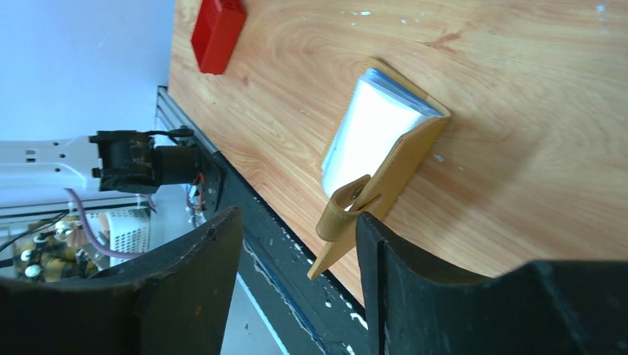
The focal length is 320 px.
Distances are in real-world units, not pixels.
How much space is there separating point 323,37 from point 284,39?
61mm

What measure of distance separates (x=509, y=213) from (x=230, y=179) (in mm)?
353

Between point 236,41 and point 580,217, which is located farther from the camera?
point 236,41

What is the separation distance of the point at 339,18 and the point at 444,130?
135 mm

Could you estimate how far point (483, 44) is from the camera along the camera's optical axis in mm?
174

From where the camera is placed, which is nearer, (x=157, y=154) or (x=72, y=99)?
(x=157, y=154)

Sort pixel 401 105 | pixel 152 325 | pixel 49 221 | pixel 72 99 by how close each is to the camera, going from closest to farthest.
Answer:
pixel 152 325 < pixel 401 105 < pixel 72 99 < pixel 49 221

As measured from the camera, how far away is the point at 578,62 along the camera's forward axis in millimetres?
143

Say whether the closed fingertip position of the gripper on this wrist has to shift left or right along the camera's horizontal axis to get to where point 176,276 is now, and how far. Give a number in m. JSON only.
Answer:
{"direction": "left", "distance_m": 0.028}

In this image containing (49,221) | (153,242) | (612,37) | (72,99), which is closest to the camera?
(612,37)

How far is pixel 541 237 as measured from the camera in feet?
0.518

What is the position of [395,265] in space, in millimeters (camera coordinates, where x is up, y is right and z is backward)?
(-23, 22, -81)

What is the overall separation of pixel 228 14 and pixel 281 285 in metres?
0.319

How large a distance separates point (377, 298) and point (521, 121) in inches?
4.97

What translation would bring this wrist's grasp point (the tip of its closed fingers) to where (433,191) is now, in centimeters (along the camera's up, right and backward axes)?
(0.8, 8.5, -5.4)

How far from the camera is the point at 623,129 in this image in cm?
13.3

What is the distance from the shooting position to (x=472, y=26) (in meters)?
0.178

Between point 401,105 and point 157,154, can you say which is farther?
point 157,154

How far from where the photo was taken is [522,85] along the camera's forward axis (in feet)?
0.528

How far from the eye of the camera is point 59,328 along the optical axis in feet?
0.156

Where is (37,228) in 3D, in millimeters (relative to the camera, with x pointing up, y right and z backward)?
(-118, -607, -698)

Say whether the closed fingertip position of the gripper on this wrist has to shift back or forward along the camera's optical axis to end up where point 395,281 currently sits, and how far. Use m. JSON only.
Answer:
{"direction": "back", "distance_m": 0.070}

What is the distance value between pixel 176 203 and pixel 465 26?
61.7 centimetres

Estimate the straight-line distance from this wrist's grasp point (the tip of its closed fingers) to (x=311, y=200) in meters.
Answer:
0.155

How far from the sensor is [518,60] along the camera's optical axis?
161 mm

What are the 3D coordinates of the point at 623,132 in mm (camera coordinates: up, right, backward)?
(18, 132, -133)

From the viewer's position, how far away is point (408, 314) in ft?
0.226
